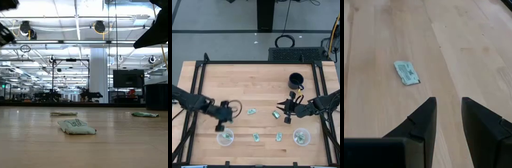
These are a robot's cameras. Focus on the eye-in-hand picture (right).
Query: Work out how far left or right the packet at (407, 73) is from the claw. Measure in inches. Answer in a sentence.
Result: With respect to the gripper tips, the lateral displacement of the packet at (407, 73) is 2.2 inches left.
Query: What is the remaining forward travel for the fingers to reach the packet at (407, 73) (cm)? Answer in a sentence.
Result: For the fingertips to be even with the packet at (407, 73), the arm must advance 20.1 centimeters.
